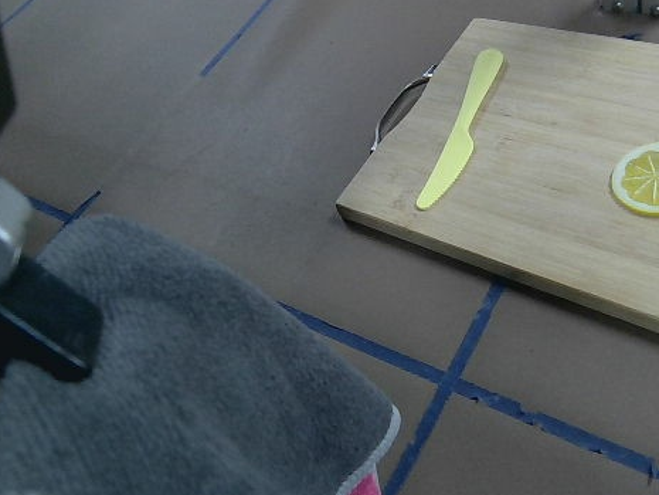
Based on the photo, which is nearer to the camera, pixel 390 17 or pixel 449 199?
pixel 449 199

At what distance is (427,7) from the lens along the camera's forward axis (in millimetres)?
659

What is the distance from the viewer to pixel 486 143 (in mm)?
508

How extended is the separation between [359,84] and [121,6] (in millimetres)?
401

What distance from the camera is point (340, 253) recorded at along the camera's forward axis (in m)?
0.504

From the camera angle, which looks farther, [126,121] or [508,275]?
[126,121]

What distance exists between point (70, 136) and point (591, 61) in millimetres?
519

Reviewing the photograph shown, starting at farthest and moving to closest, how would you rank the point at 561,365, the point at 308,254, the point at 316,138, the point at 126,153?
the point at 126,153
the point at 316,138
the point at 308,254
the point at 561,365

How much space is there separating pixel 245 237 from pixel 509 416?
0.259 meters

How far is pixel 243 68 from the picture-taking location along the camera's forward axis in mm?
690

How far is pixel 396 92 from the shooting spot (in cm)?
59.6

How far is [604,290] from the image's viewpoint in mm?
406

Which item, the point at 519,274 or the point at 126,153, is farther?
the point at 126,153

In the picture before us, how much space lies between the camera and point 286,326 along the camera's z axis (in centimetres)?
20.4

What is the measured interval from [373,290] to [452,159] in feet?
0.400

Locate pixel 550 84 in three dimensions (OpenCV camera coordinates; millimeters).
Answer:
(178, -132, 526)

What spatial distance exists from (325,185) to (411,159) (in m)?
0.078

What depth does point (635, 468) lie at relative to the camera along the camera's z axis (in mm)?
352

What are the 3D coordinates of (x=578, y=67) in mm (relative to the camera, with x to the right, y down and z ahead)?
(202, -146, 529)

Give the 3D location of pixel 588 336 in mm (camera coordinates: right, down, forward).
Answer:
(163, 56, 405)

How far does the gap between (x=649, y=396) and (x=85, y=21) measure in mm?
784

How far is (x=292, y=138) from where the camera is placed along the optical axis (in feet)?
1.972

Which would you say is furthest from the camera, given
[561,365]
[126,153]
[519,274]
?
[126,153]
